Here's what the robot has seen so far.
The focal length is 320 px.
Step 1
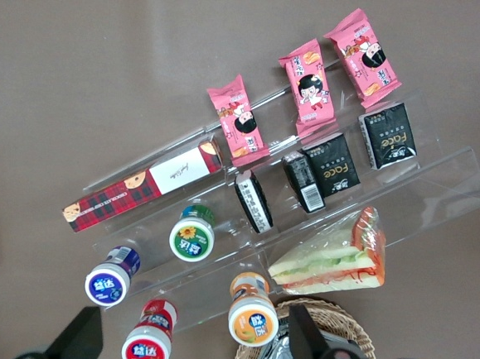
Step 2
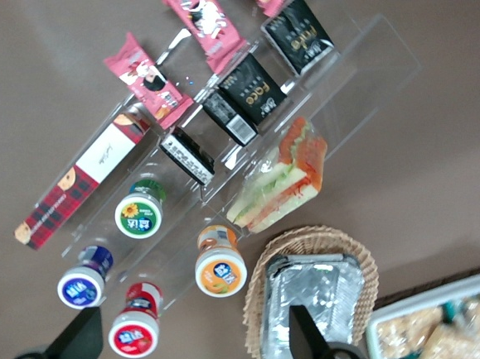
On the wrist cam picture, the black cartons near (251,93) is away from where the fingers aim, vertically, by 150 mm up.
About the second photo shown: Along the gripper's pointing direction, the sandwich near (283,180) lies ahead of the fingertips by 146 mm.
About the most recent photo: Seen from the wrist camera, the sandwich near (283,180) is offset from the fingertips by 69 mm right.
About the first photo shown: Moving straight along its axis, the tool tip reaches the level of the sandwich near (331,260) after 174 mm.
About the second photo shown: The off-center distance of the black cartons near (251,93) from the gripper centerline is 49 mm right.
